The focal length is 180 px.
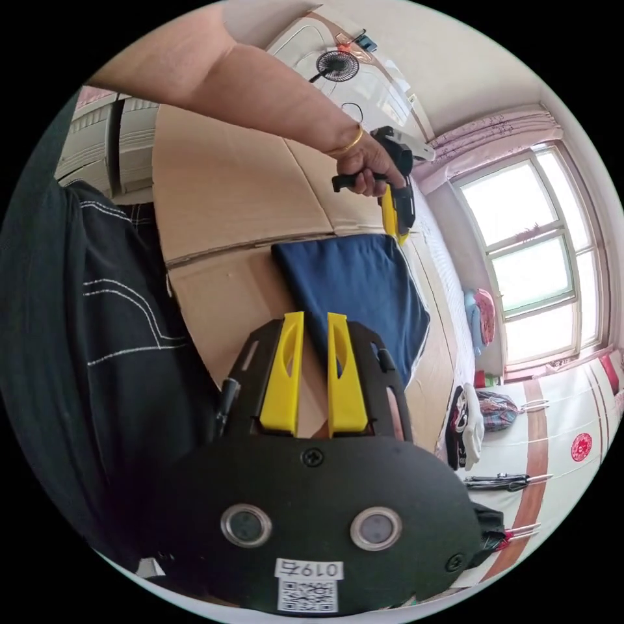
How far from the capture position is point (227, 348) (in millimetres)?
224

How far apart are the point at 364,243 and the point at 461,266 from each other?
320.1 centimetres

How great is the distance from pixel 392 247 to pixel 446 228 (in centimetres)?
305.8

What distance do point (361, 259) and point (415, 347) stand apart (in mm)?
289

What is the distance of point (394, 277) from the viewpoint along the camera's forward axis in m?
0.47

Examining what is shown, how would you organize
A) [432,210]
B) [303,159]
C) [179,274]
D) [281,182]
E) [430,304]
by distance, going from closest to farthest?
1. [179,274]
2. [281,182]
3. [303,159]
4. [430,304]
5. [432,210]

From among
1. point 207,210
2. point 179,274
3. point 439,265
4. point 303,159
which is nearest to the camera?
point 179,274

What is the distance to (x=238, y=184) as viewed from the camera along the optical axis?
0.27 metres

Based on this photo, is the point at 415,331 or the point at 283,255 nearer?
the point at 283,255

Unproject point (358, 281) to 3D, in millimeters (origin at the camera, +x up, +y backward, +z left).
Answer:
(71, -367, -96)

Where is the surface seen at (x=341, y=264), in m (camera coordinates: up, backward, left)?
(0.100, -0.347, -0.057)

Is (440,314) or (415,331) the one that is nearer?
(415,331)

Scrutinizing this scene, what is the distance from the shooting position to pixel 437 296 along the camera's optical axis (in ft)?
2.98

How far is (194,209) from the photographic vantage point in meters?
0.22

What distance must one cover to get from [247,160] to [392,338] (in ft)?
1.71

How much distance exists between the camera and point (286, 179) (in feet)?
1.15

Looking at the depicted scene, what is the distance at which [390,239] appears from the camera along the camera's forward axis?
1.622 feet

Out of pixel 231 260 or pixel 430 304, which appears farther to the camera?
pixel 430 304

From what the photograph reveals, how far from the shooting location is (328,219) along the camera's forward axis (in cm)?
40.4

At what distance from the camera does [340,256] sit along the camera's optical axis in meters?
0.35

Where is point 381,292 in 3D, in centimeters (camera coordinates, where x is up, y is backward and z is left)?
(5.6, -41.6, -16.6)

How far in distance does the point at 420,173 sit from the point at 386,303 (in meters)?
3.38
